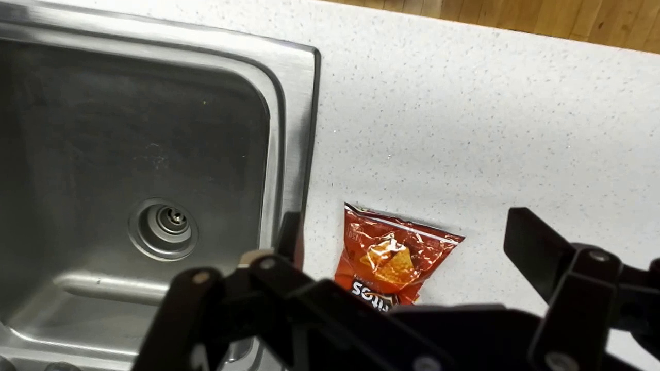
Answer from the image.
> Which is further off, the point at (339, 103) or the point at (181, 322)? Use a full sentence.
In this photo, of the point at (339, 103) and the point at (181, 322), the more distant one is the point at (339, 103).
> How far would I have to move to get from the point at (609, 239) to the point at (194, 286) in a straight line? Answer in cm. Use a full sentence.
Going straight from the point at (609, 239) to the point at (194, 286) covers 50.1 cm.
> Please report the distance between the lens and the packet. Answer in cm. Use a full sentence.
The estimated depth of the packet from the camera is 40.7 cm.
